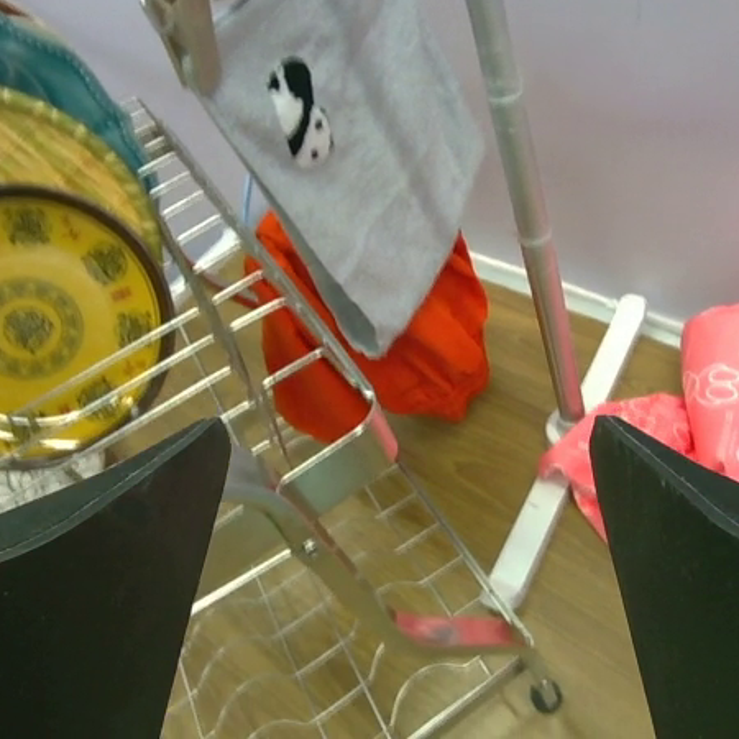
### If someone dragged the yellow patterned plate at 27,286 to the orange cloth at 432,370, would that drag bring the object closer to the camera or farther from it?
farther

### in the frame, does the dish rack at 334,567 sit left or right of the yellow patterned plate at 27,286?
right

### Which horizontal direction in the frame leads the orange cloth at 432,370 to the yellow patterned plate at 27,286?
left

